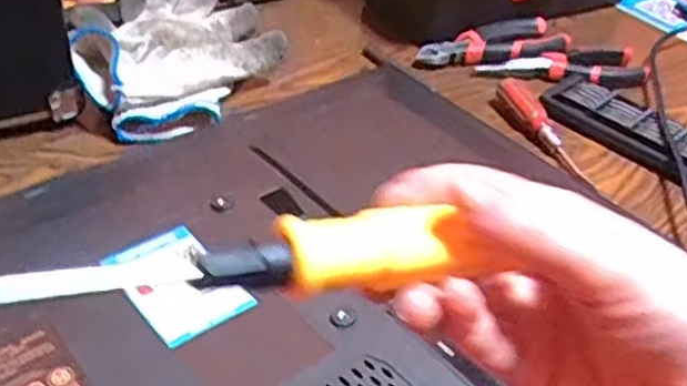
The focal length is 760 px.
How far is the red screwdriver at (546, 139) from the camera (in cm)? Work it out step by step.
Edges: (502, 79), (595, 191)
Physical size across the view ≈ 11.6 cm
Size in the image = √((595 − 502)² + (191 − 79)²) = 146 px
Depth = focal length × physical size ÷ size in the image = 760 × 11.6 ÷ 146 = 60.4 cm
